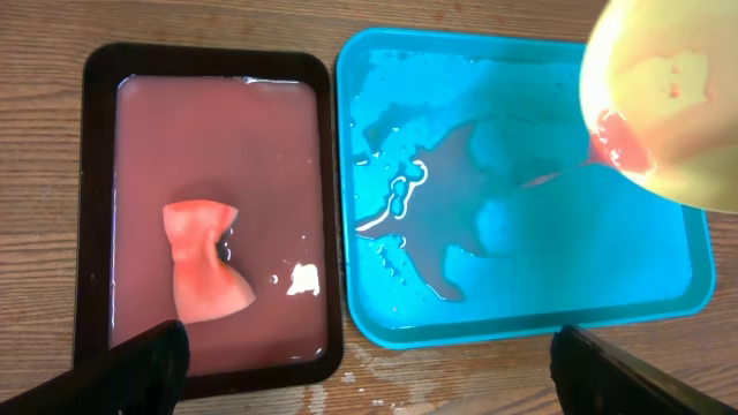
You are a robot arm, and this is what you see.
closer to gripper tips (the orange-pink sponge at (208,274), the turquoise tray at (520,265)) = The orange-pink sponge
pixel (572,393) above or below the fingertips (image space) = Below
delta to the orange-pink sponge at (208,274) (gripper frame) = 12.3 cm left, 9.8 cm down and 16.2 cm forward
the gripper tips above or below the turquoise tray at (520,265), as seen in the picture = Below
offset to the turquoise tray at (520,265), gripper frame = 15.1 cm right, 14.5 cm down and 24.2 cm forward
